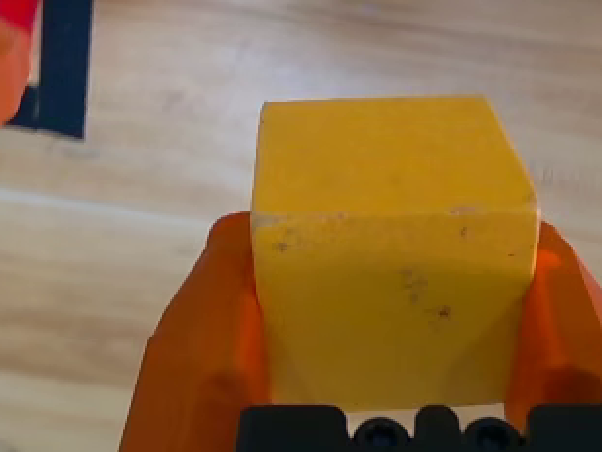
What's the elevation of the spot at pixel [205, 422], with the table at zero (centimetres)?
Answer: 22.3
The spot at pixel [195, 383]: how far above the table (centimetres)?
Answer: 21.8
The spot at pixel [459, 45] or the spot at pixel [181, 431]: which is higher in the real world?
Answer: spot at pixel [181, 431]
